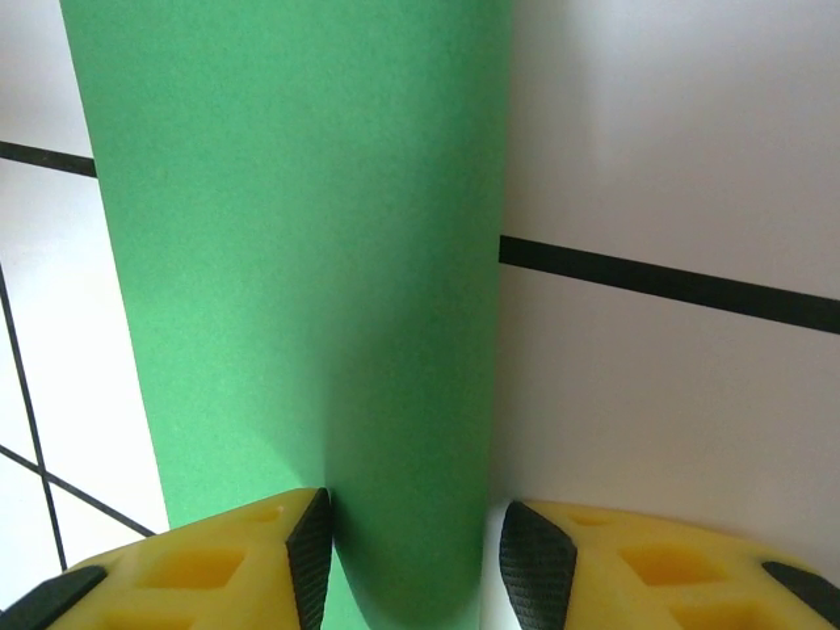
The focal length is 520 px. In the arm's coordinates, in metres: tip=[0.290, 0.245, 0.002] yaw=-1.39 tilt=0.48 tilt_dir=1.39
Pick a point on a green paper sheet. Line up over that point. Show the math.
Green paper sheet: pixel (298, 154)
Where the gripper would land: (431, 511)
Gap right in the picture ≈ -0.016 m
Gap up in the picture ≈ 0.062 m
Picture right, in the arm's axes = (cos(yaw), sin(yaw)) = (cos(-1.39), sin(-1.39)) = (0.180, -0.984)
Picture up, in the arm's axes = (-sin(yaw), cos(yaw)) = (0.984, 0.180)
Move = gap right × picture right + gap up × picture up = -0.016 × (0.180, -0.984) + 0.062 × (0.984, 0.180) = (0.058, 0.027) m
Target = tip + move = (0.290, 0.245) + (0.058, 0.027) = (0.348, 0.272) m
Length of the move = √(0.058² + 0.027²) = 0.064 m
Lined up before moving (within 0.02 m)? 0.064 ≥ 0.02, so no
